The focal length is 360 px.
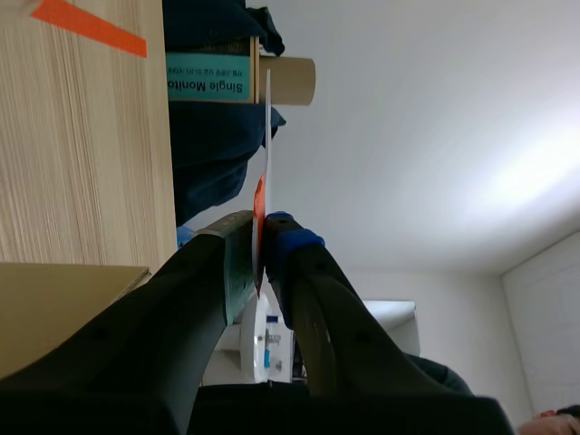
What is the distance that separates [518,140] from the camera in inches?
51.23

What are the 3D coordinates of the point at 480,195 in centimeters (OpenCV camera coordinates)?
(84.6, -9.2, 160.8)

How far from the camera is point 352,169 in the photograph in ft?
4.933

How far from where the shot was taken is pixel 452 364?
88.34 inches

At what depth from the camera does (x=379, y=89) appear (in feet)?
3.760

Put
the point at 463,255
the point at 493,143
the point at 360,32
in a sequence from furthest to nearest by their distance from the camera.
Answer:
the point at 463,255
the point at 493,143
the point at 360,32

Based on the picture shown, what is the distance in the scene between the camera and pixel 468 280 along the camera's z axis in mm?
2437

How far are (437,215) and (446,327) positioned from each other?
0.972 meters

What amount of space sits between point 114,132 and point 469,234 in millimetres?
1965

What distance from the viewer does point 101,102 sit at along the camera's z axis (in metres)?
0.314

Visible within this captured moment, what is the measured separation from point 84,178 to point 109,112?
0.074 metres

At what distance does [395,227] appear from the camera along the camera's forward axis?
75.18 inches

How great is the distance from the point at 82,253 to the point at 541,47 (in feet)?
4.102

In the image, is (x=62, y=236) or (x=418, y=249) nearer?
(x=62, y=236)

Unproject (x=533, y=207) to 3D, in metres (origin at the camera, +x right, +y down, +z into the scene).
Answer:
(1.132, -0.040, 1.666)

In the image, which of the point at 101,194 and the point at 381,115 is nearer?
the point at 101,194

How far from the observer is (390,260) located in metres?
2.310

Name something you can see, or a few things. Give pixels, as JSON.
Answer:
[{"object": "paddle", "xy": [265, 145]}]
